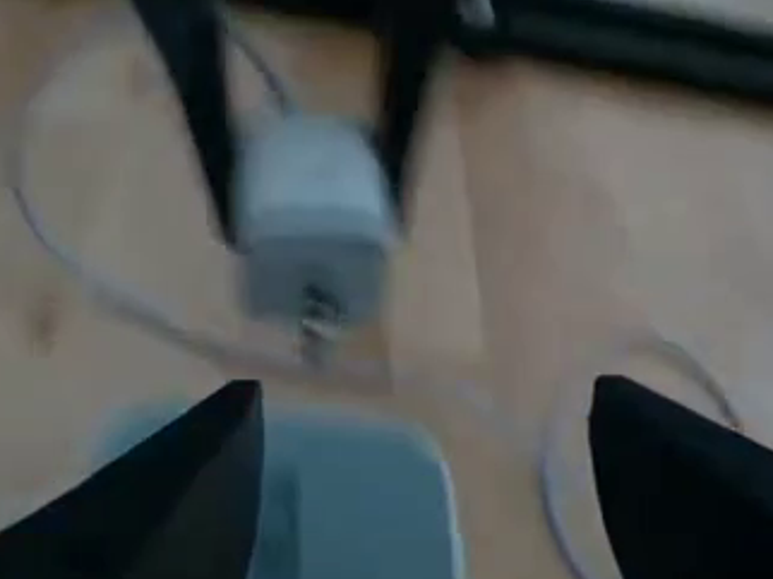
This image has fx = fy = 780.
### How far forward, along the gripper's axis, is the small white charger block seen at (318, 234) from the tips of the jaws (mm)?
about 54 millimeters

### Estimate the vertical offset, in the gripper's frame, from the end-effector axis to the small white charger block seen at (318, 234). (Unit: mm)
up: 9 millimeters

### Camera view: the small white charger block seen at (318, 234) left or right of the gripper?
left

